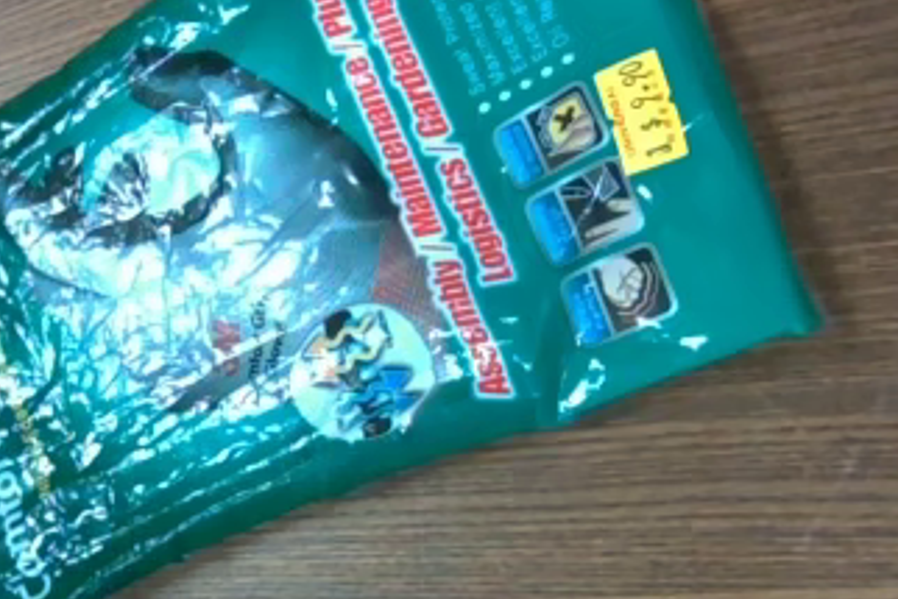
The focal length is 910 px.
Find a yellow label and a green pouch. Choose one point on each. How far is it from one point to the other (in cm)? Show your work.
Yellow label: at (634, 84), depth ≈ 16.9 cm
Green pouch: at (363, 221), depth ≈ 19.3 cm
Offset in the image plane ≈ 5.4 cm
Depth offset = 19.3 − 16.9 = 2.4 cm
Total distance = √(offset in the image plane² + depth offset²) = √(5.4² + 2.4²) = 5.9 cm
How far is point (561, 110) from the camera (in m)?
0.175
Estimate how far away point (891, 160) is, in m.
0.170
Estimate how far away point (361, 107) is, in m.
0.192
